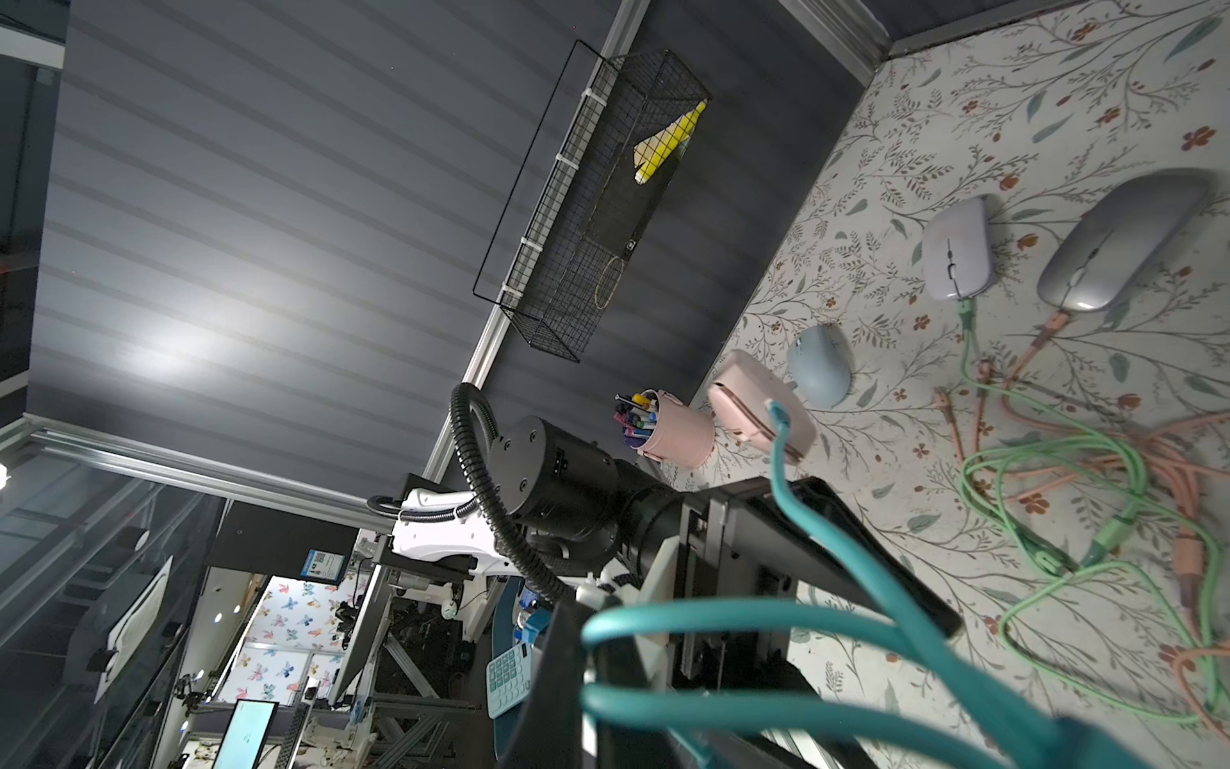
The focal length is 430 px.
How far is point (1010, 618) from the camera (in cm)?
33.8
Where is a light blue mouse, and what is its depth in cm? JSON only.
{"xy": [817, 364], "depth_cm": 53.9}
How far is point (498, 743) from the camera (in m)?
0.866
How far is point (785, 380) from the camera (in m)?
0.620
